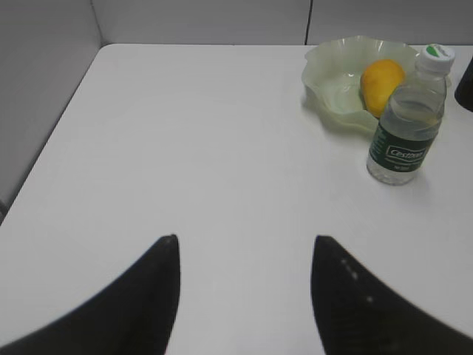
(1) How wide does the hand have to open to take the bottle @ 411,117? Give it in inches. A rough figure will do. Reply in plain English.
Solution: Best guess: 2 in.
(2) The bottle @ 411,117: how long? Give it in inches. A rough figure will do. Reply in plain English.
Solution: Looks like 7 in.
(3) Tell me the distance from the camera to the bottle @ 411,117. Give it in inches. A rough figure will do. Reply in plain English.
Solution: It's 15 in away.
